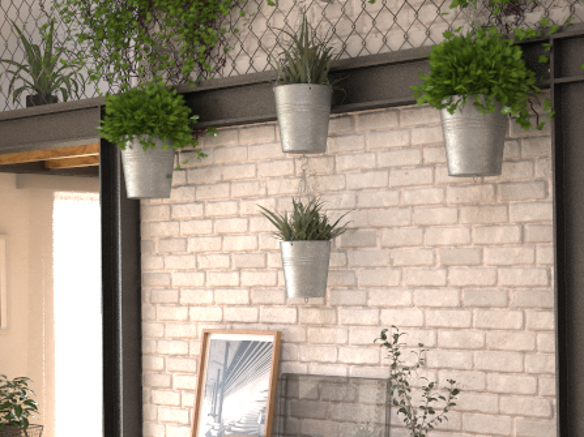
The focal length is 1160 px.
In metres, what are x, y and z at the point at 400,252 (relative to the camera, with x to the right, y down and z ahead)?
(0.39, 0.12, 4.11)

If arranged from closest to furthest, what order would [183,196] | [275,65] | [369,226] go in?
1. [369,226]
2. [275,65]
3. [183,196]

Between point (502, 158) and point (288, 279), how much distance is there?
36.3 inches

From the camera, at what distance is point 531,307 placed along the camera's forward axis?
3.74m

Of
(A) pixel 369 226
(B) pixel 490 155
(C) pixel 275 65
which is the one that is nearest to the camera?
(B) pixel 490 155

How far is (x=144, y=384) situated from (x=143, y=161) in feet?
3.29

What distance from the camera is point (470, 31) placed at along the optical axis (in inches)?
154

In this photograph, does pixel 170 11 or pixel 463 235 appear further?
pixel 170 11

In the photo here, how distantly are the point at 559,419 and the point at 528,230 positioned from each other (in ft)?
2.06

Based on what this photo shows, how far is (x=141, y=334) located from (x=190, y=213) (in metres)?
0.61

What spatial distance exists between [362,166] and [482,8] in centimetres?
74

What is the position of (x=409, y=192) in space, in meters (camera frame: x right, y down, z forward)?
(0.42, -0.09, 4.09)

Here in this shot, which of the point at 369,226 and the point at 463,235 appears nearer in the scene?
the point at 463,235

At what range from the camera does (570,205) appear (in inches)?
142

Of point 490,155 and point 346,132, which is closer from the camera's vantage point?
point 490,155

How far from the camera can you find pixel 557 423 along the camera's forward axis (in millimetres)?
3561

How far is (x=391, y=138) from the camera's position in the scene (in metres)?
4.15

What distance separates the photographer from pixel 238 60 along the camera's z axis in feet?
15.3

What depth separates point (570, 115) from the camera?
11.9ft

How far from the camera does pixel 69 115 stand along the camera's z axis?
5.32m

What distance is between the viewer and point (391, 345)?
3.94m

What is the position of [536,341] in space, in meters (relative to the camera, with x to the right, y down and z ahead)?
(0.80, 0.40, 3.73)

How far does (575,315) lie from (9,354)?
4.19m
